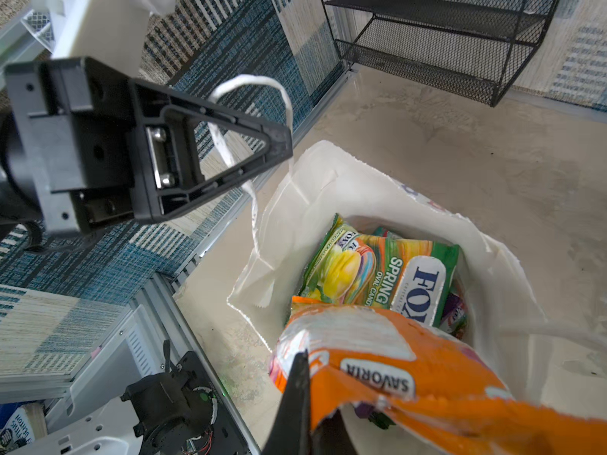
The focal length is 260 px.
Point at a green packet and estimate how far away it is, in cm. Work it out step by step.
Pixel: (370, 270)
Edges: (315, 254), (449, 289)
Size in pixels = √((449 − 315)² + (289 − 254)²) = 138 px
Actual size ≈ 12.9 cm
Distance from the camera = focal length × actual size / size in pixels = 260 × 12.9 / 138 = 24.3 cm
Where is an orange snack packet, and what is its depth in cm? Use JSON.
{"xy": [391, 372], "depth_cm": 8.0}
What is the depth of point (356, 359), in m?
0.08
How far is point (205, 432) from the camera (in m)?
0.41
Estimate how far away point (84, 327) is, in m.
0.56
